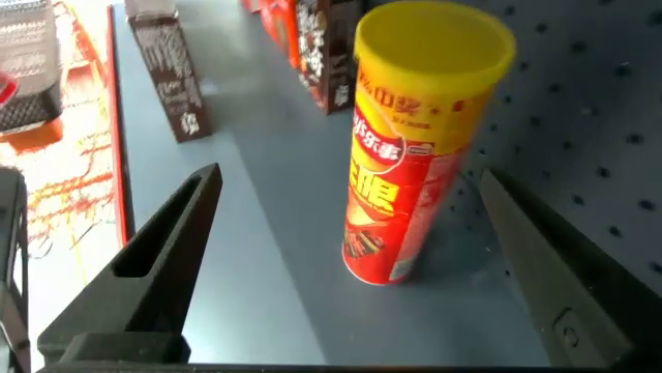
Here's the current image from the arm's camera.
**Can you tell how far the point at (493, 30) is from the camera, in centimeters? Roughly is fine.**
16 cm

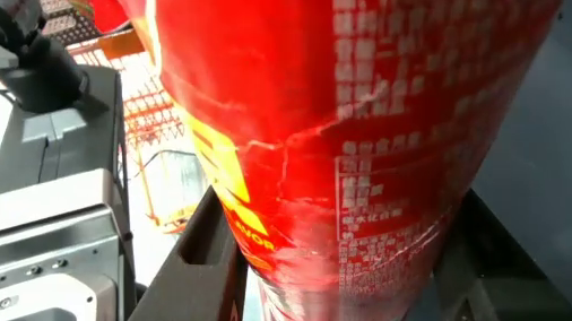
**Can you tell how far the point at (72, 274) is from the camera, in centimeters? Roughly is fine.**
38 cm

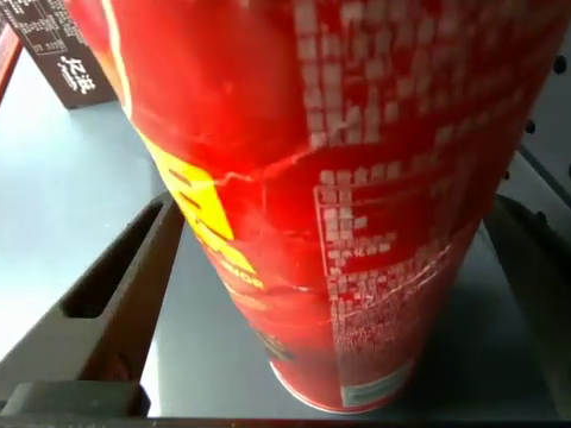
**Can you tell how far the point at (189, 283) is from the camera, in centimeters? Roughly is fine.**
22 cm

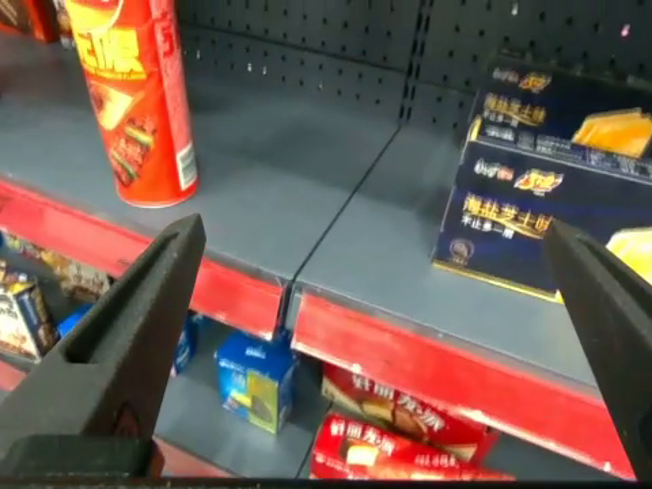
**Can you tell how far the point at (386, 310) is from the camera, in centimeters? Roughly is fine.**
31 cm

